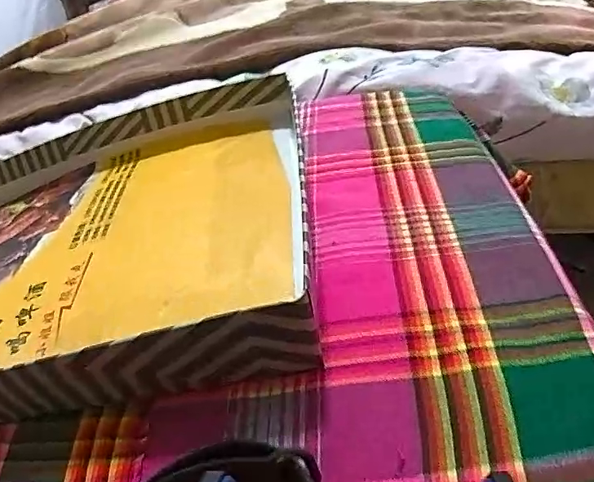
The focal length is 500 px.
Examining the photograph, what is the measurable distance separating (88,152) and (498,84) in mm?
437

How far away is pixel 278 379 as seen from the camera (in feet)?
0.568

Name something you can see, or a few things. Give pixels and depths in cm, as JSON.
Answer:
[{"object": "bed", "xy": [439, 14], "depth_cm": 79.2}, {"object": "shallow yellow striped box", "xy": [95, 267], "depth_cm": 24.9}]

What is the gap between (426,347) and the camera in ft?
0.564

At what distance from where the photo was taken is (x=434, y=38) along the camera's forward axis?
0.676 meters

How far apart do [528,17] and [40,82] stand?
2.833ft

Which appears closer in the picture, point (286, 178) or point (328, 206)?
point (328, 206)

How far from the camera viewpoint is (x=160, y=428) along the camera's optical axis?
16.6 centimetres

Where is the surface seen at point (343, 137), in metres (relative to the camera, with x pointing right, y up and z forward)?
(0.028, 0.066, 0.314)

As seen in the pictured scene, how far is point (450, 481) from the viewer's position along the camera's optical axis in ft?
0.425

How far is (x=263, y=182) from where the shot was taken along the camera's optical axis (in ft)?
0.920

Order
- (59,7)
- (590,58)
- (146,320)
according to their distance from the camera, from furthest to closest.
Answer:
(59,7), (590,58), (146,320)

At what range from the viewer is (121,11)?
1094mm

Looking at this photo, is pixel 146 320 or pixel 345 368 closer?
pixel 345 368

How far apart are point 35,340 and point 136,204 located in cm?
10.5

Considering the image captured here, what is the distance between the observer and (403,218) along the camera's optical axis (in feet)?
0.771

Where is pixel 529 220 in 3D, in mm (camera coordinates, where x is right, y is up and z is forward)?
(108, 13, 221)

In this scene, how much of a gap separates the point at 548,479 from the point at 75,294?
222mm
